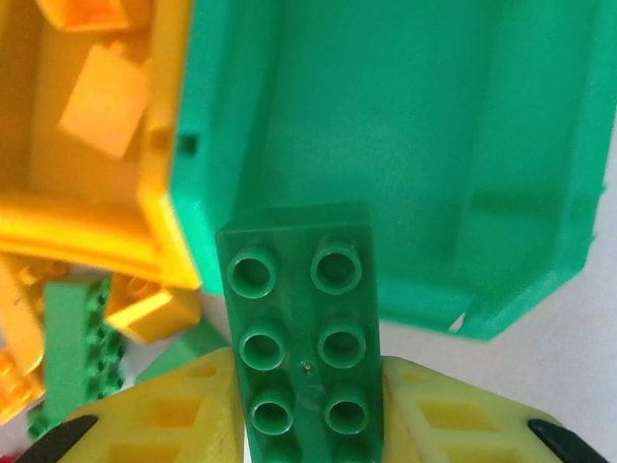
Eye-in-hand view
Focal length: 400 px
depth of point [98, 65]: 16.3cm
estimated 3D distance, point [563, 193] to point [470, 390]: 6.9cm
distance from point [342, 246] to point [554, 230]: 7.6cm
sensor-to-point [563, 193] distance: 11.1cm
point [461, 80] depth: 18.0cm
farther object (point [470, 390] | point [193, 230]): Point [193, 230]
farther object (point [342, 246] | point [554, 230]): Point [554, 230]
measured distance point [98, 65] to point [461, 80]: 15.7cm
